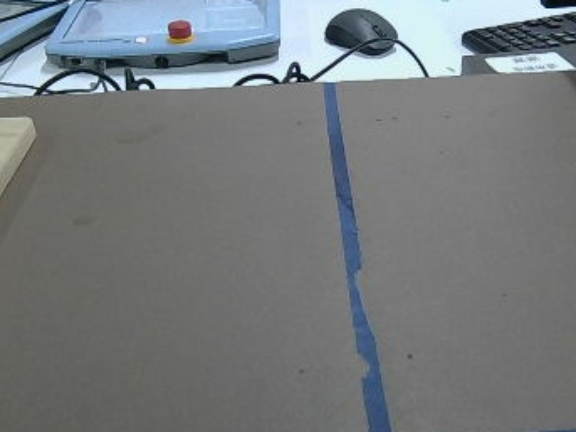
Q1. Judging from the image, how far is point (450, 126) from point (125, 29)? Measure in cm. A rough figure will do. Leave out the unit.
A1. 56

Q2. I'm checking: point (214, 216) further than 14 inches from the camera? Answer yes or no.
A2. Yes.

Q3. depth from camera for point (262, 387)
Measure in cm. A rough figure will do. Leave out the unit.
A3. 38

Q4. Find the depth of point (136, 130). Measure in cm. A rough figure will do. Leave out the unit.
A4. 61

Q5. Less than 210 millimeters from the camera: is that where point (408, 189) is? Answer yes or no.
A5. No.

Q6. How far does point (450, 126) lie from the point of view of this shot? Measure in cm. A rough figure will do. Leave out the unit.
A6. 60

